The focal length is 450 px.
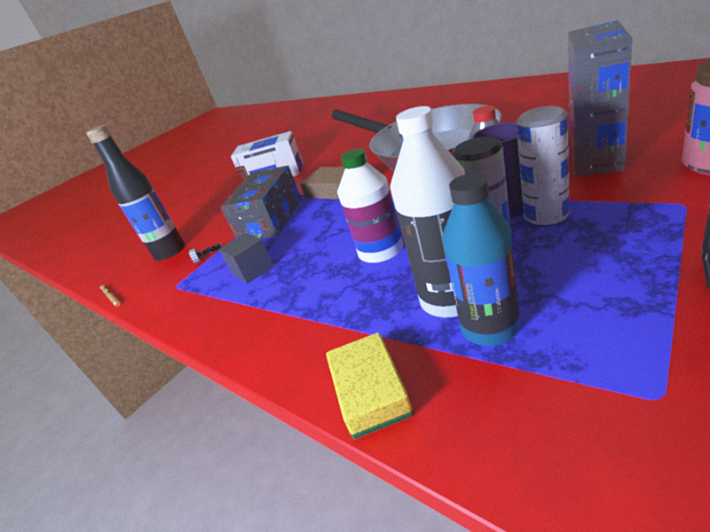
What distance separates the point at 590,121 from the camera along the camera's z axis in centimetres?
58.5

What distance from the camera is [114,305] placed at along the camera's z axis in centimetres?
69.0

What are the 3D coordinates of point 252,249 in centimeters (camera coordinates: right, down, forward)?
(-14.4, -2.3, 63.0)

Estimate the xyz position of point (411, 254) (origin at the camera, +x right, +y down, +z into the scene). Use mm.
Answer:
(56, -12, 447)

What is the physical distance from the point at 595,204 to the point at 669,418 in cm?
31.4

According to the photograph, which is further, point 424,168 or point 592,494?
point 424,168

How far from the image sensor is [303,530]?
4.139ft

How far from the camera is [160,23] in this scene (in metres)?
1.682

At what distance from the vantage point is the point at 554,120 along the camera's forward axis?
1.575 feet

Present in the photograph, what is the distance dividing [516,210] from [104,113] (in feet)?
5.120

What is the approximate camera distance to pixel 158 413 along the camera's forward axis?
1.811 meters

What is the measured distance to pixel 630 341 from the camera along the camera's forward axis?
0.385m

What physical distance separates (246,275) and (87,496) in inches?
57.24

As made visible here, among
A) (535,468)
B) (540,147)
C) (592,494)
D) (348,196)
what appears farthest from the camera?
(348,196)

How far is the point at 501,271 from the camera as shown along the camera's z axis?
38.0cm

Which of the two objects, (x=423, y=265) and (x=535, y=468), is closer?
(x=535, y=468)

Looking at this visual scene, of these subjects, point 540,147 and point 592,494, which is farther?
point 540,147

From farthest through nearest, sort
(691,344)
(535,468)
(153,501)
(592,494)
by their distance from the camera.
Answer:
(153,501) → (691,344) → (535,468) → (592,494)

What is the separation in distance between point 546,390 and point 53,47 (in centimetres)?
175.7

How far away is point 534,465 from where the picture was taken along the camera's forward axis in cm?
32.3

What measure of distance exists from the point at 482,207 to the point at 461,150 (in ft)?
0.463

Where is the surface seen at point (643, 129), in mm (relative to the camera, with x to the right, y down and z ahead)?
(446, -212, 693)

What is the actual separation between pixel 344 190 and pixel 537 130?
0.743ft
